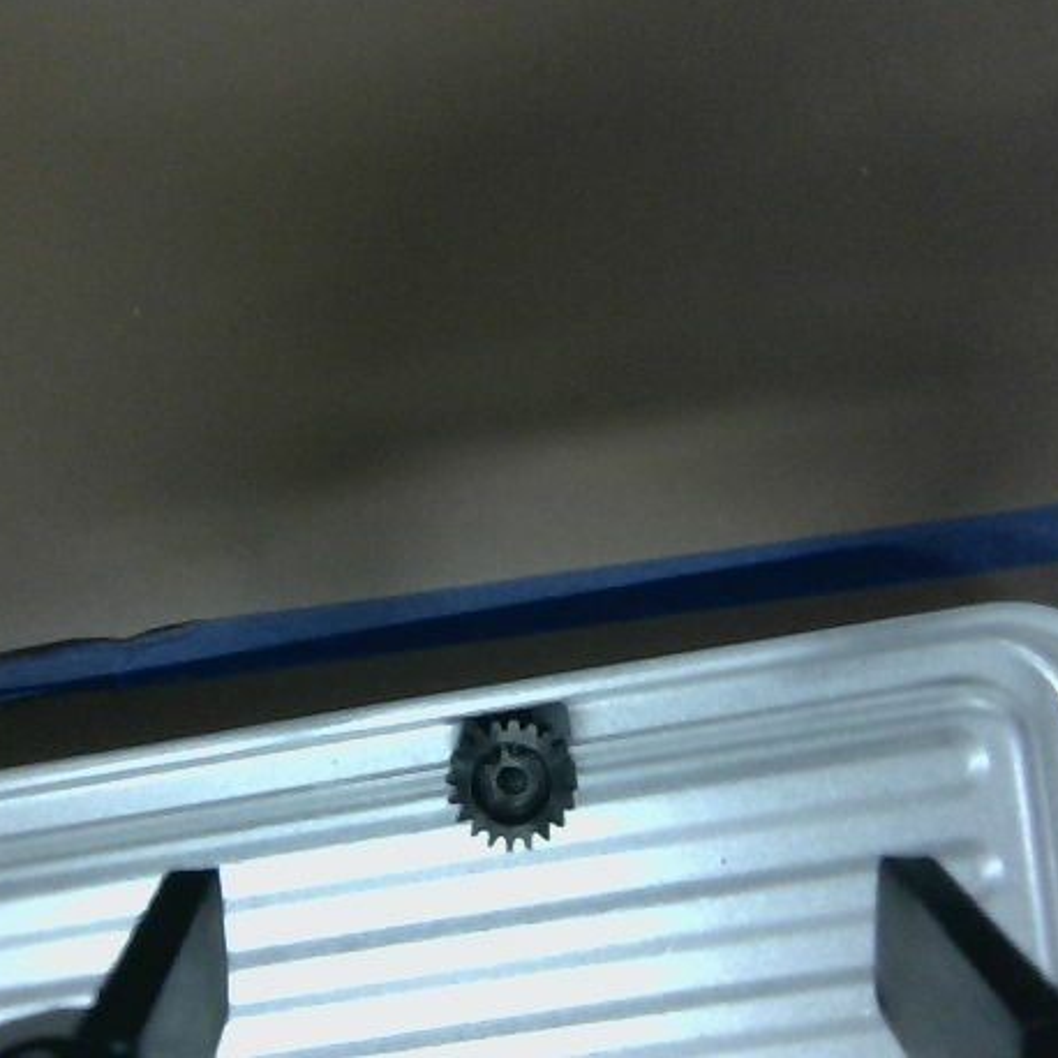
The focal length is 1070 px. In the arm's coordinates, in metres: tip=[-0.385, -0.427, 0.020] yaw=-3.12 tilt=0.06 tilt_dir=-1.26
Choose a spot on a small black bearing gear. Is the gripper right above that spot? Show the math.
Small black bearing gear: at (513, 775)
Going straight down, the gripper lands at: (539, 856)
Gap right in the picture ≈ -0.004 m
Gap up in the picture ≈ 0.012 m
Picture right, in the arm's axes = (cos(yaw), sin(yaw)) = (cos(-3.12), sin(-3.12)) = (-1.000, -0.022)
Picture up, in the arm's axes = (-sin(yaw), cos(yaw)) = (0.022, -1.000)
Move = gap right · picture right + gap up · picture up = -0.004 · (-1.000, -0.022) + 0.012 · (0.022, -1.000) = (0.004, -0.012) m
New position = tip + move = (-0.385, -0.427) + (0.004, -0.012) = (-0.381, -0.439) m
Distance to move = √(0.004² + (-0.012)²) = 0.013 m
Lined up (within 0.02 m)? 0.013 < 0.02, so yes
